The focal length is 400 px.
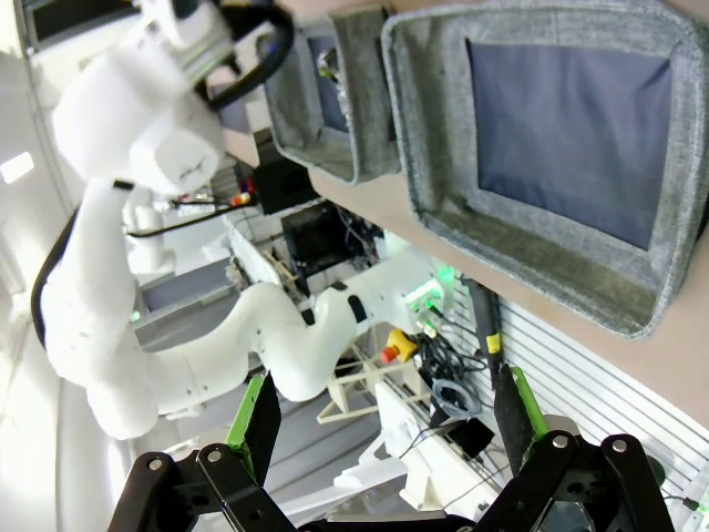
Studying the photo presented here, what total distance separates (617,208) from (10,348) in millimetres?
2882

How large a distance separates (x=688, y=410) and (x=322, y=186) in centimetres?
72.6

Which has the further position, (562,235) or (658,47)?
(562,235)

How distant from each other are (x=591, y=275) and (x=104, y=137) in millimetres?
426

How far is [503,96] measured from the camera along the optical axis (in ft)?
1.107

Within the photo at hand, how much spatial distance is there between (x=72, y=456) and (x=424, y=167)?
9.224 ft

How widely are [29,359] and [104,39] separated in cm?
383.0

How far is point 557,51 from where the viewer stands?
0.869 feet

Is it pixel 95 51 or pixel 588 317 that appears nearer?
pixel 588 317

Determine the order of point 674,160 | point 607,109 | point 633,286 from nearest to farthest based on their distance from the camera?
1. point 674,160
2. point 607,109
3. point 633,286

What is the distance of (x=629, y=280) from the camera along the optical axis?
11.31 inches

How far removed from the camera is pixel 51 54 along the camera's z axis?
3334 mm

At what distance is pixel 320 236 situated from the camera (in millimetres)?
2593

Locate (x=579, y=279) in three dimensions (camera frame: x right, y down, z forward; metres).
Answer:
(0.188, 0.006, 0.306)

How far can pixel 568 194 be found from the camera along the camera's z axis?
12.71 inches

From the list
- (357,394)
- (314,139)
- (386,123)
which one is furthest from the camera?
(357,394)

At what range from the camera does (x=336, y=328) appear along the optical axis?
75.6 cm

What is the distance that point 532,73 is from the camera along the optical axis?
298mm

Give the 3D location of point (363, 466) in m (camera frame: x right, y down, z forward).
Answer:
(0.018, 0.518, 1.004)

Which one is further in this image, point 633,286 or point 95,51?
point 95,51

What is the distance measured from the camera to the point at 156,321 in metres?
4.615

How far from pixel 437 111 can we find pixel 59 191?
207.60 inches

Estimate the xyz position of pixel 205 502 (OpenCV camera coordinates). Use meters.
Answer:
(-0.041, 0.062, 0.092)
